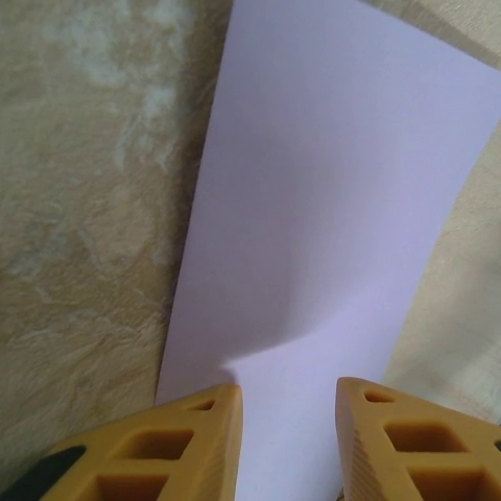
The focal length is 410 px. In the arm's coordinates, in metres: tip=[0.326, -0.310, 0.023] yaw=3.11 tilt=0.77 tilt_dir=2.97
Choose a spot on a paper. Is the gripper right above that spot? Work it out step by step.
Paper: pixel (337, 209)
Spot straight below the gripper: (263, 378)
Offset right in the image ≈ 0.020 m
Offset up in the image ≈ 0.040 m
Image right, in the arm's axes = (cos(yaw), sin(yaw)) = (cos(3.11), sin(3.11)) = (-1.000, 0.032)
Image up, in the arm's axes = (-sin(yaw), cos(yaw)) = (-0.032, -1.000)
Move = offset right · image right + offset up · image up = 0.020 · (-1.000, 0.032) + 0.040 · (-0.032, -1.000) = (-0.021, -0.039) m
Goal = tip + move = (0.326, -0.310) + (-0.021, -0.039) = (0.305, -0.349) m
Length of the move = √((-0.021)² + (-0.039)²) = 0.044 m
Lined up (within 0.02 m)? 0.044 ≥ 0.02, so no
